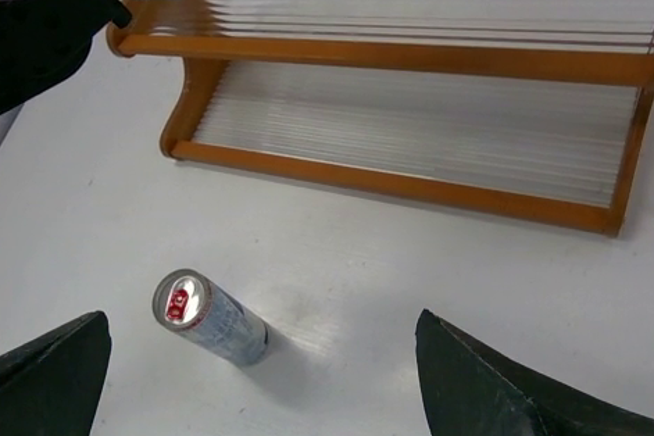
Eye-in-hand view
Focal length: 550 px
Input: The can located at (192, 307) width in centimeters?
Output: The can located at (192, 307): about 5 cm.
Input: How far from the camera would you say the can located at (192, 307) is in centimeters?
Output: About 43 cm.
